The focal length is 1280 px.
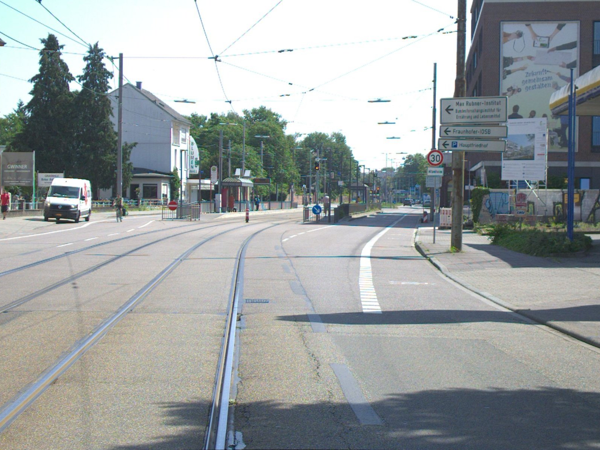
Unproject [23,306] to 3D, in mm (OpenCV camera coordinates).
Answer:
(-3691, 1080, 17082)

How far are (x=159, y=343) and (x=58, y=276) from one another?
421 inches

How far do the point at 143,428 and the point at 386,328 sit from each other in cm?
689

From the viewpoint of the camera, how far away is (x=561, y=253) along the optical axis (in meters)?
33.3

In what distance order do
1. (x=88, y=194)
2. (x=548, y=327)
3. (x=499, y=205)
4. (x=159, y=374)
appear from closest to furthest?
(x=159, y=374) → (x=548, y=327) → (x=499, y=205) → (x=88, y=194)

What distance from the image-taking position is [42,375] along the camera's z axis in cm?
1054

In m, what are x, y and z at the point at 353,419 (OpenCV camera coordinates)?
(0.37, 1.32, 8.74)

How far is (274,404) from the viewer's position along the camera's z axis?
369 inches

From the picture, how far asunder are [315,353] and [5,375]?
3.23 m

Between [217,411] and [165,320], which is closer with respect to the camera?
[217,411]

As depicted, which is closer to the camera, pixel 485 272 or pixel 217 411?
pixel 217 411

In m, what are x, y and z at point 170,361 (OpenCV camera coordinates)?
(-1.18, 1.23, 11.64)

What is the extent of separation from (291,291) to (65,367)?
9.56 metres

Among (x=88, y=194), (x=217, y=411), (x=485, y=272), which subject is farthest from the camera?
(x=88, y=194)

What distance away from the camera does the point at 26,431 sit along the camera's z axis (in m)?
8.07

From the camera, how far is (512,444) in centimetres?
787

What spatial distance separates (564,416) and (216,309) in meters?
8.60

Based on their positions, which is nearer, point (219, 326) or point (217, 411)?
point (217, 411)

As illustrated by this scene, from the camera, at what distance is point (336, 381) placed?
10643mm

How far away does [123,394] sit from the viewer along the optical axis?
9.71 m

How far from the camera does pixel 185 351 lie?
488 inches

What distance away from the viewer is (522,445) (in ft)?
26.1

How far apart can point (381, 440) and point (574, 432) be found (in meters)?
1.36
